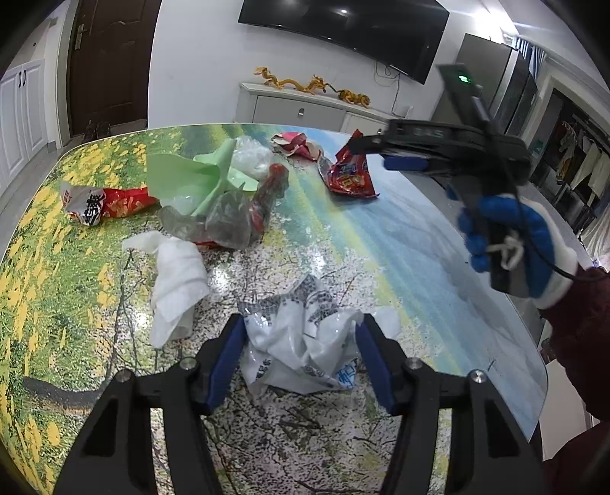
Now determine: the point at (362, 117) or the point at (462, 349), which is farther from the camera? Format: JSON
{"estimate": "point at (362, 117)"}
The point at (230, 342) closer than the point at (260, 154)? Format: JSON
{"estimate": true}
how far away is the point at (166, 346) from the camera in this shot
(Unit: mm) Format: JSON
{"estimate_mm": 110}
